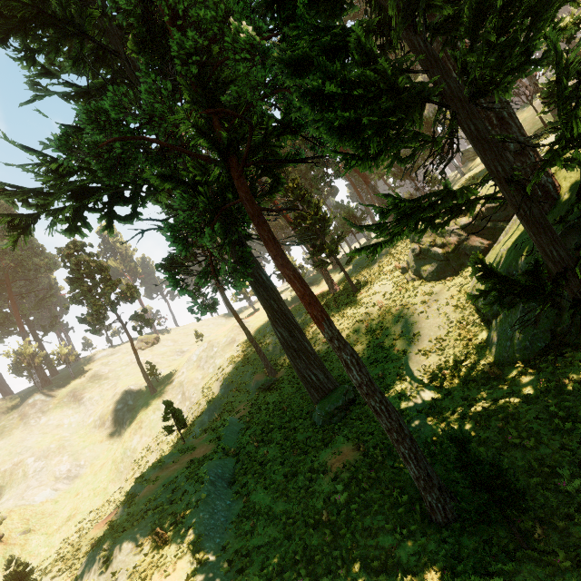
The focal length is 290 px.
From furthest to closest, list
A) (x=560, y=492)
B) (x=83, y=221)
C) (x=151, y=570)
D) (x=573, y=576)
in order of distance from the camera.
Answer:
(x=83, y=221), (x=151, y=570), (x=560, y=492), (x=573, y=576)

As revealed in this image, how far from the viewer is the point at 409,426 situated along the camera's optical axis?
44.5 feet

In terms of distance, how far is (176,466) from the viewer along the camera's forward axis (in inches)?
752

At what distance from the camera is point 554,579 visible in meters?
7.03

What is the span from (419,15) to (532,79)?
101 feet

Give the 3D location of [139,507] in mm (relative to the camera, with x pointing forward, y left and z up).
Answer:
(16500, 8585, -12349)

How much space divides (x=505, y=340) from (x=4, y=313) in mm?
88173

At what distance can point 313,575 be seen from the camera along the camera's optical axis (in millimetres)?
10000

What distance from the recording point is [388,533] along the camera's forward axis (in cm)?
988

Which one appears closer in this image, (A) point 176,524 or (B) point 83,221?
(A) point 176,524

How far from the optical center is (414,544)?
931 centimetres

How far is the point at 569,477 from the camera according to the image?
327 inches

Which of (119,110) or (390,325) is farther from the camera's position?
(390,325)

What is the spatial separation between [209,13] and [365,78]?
19.4ft

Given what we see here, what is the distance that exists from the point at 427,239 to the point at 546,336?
38.1 feet

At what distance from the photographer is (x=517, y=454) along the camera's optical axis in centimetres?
997

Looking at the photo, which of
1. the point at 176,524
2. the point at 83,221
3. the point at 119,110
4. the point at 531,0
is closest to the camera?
the point at 531,0

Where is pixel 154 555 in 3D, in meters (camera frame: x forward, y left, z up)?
(13.42, 6.27, -12.23)

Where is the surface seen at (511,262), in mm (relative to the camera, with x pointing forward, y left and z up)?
(13141, -9999, 1252)

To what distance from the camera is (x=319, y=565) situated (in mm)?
10164

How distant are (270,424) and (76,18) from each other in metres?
33.7

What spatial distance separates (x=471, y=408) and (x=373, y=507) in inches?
232

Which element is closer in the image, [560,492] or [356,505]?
[560,492]
